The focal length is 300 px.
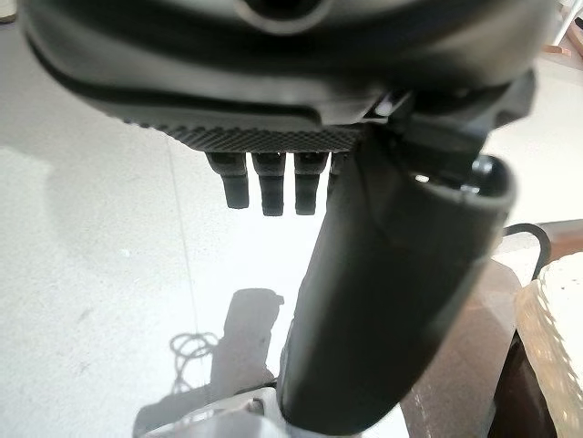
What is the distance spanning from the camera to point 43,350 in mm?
504

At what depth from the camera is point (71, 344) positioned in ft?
1.691

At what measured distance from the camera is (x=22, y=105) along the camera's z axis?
0.748 metres

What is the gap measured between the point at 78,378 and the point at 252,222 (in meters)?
0.411

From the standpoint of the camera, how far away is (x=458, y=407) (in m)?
0.558

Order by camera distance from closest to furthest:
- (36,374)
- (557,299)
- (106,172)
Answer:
(557,299) < (36,374) < (106,172)

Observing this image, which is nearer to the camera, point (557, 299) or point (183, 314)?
point (557, 299)

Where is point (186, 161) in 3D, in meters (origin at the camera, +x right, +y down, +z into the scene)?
(-0.280, -0.131, 0.736)

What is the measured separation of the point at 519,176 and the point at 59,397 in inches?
44.77

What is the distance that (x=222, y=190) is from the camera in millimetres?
711

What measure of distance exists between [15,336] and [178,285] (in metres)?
0.269

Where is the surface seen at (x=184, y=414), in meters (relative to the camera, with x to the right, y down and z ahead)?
(-0.192, 0.333, 0.497)

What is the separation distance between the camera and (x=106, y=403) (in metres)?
0.487

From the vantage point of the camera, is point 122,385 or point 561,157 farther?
point 561,157

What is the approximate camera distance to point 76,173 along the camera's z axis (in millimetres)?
675

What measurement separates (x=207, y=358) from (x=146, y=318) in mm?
136

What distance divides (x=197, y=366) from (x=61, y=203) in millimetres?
450

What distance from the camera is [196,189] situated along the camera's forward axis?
0.702m

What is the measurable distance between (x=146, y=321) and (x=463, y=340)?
24.97 inches

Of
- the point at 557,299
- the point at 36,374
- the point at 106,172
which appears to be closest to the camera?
the point at 557,299

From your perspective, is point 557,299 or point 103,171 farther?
point 103,171

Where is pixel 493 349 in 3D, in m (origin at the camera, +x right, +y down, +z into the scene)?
(0.408, 0.281, 0.625)

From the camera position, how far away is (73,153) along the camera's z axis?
0.699 metres
